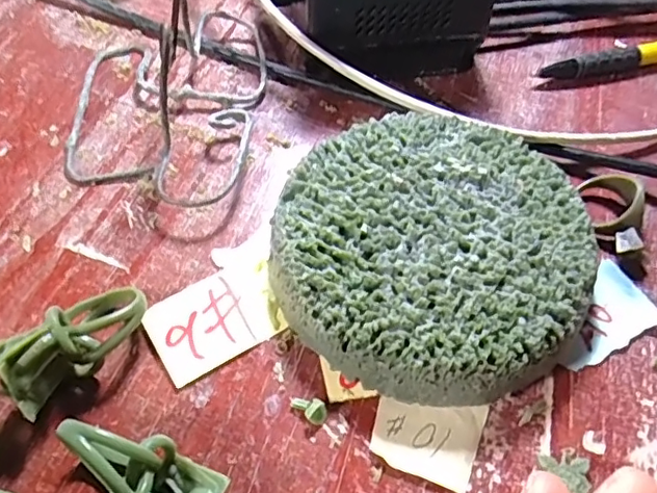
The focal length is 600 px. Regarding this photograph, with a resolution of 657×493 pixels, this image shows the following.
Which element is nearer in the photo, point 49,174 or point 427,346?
point 427,346

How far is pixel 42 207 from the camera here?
21.9cm

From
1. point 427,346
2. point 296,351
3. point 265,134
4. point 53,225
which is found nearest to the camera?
point 427,346

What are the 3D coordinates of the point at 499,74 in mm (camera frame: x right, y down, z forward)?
(77, -78, 268)

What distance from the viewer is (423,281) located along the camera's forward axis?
17.7 centimetres

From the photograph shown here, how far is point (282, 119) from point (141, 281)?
9.0 cm

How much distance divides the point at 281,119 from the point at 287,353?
105 millimetres

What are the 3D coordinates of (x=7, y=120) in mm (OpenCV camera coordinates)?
(-130, -51, 242)

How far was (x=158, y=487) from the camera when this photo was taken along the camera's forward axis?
0.162 meters

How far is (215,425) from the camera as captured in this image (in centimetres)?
17.6

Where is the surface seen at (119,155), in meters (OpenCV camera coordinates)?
(-0.083, -0.036, 0.235)

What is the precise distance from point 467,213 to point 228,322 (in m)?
0.085

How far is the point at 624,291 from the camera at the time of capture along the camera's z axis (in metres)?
0.202

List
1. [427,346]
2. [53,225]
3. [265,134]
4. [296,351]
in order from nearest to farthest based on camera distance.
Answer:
[427,346] → [296,351] → [53,225] → [265,134]

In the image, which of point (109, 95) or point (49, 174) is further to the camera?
point (109, 95)

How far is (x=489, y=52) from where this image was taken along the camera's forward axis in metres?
0.276

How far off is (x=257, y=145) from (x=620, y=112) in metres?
0.156

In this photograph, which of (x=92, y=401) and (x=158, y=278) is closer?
(x=92, y=401)

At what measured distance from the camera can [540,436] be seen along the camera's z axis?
0.580ft

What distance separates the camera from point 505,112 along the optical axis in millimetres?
254

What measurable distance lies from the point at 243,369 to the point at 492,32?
0.198 m

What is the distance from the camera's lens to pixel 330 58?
23.8cm

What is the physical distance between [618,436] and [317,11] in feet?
0.600
